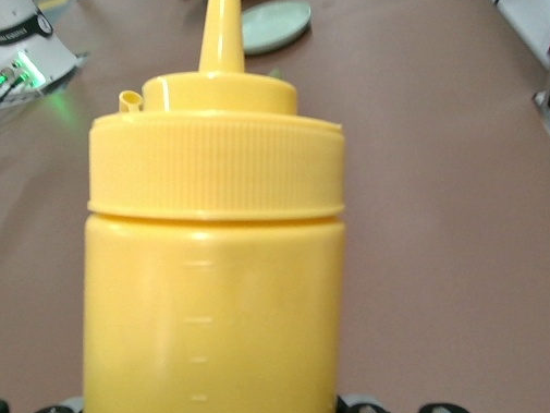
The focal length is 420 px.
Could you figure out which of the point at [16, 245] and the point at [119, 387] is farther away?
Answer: the point at [16, 245]
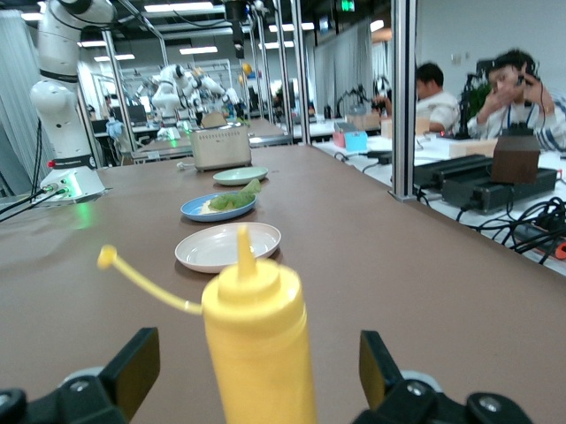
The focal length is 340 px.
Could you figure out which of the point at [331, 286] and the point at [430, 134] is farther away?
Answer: the point at [430, 134]
